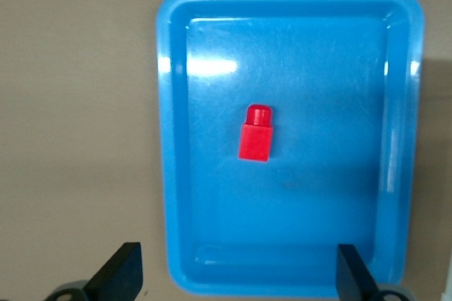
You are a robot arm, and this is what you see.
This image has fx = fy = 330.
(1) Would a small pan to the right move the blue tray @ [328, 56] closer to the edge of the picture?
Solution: no
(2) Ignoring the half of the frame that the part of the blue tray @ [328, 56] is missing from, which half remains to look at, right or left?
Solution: right
